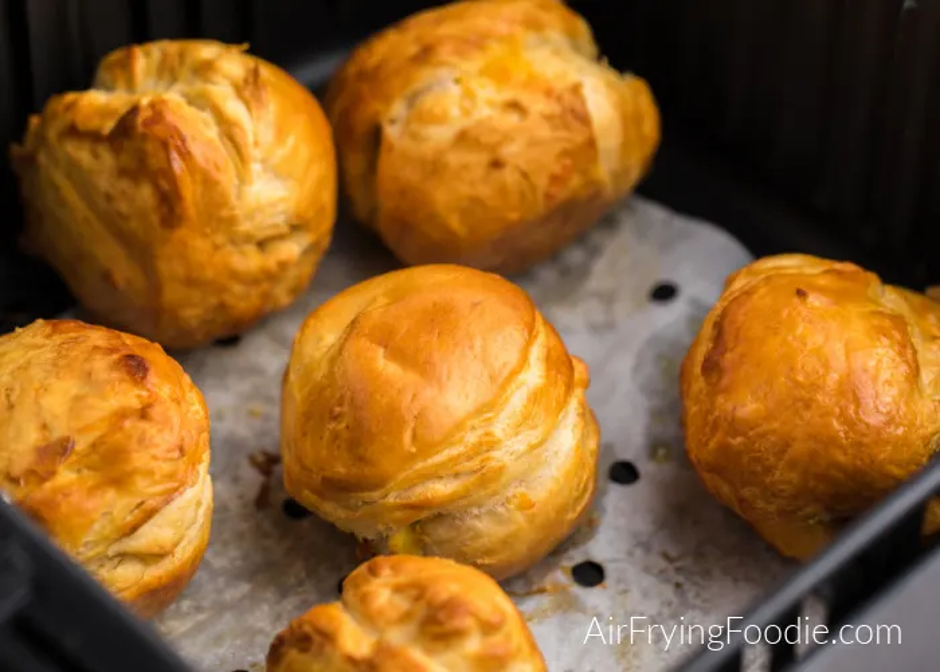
[request] From this vantage point, how far off is the baked dough ball located at (181, 191) (cm)? Number only.
[reply] 41.8
[request] Give an estimate of the distance between the spot at (195, 348) and the baked dough ball located at (181, 191). Answer in cm. Number only.
[reply] 4.6
[request] distance from camera to the spot at (360, 316) (cm)? Number only.
[reply] 40.3
[request] Which is at a greater distance from the camera, the spot at (411, 402) or the spot at (195, 348)?
[reply] spot at (195, 348)
[request] What depth would a depth sensor at the camera report for the spot at (686, 485) (cm)? Number only.
[reply] 42.8
